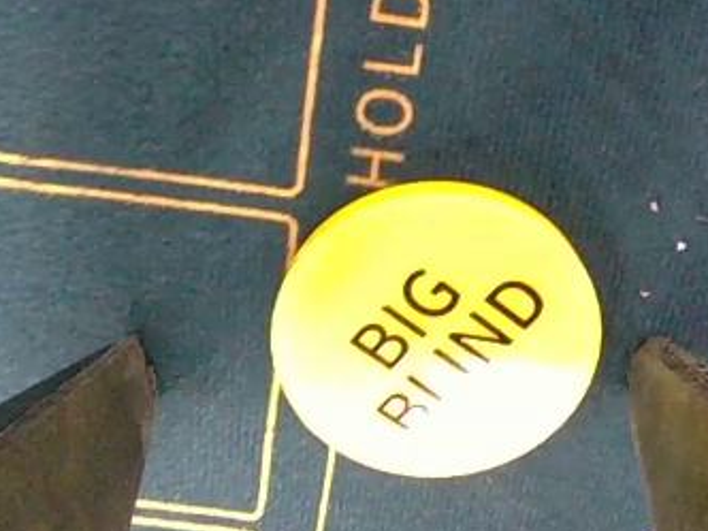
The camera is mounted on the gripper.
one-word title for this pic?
Poker
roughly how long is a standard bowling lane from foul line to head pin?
It's 60 feet, about 18.3 m.
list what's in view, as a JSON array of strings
["yellow BIG BLIND disc", "dark blue-green cloth", "printed orange-yellow lines", "printed letters HOLD", "two gripper fingers", "small pale specks"]
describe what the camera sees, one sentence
A round yellow disc marked BIG BLIND, its lettering partly worn, lies on a dark blue-green cloth with printed orange-yellow lines, between two gripper fingers.
Depth estimate for the round yellow disc at (436,329), please. Give it in m. Reply in plain English.
The depth is 0.140 m.
